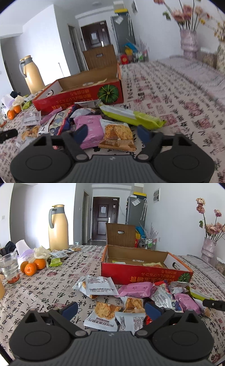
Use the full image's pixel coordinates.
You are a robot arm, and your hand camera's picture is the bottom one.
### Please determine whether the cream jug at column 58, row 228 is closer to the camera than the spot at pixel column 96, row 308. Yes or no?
No

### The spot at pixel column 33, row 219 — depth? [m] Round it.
The spot at pixel column 33, row 219 appears at a camera distance of 2.15 m.

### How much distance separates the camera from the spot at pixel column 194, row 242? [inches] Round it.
The spot at pixel column 194, row 242 lies at roughly 34 in from the camera.

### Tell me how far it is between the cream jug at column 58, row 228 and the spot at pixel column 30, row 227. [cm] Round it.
The Euclidean distance from the cream jug at column 58, row 228 to the spot at pixel column 30, row 227 measures 305 cm.

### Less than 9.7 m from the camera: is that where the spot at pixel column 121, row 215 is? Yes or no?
Yes

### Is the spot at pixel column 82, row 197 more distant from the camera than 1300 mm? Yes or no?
Yes

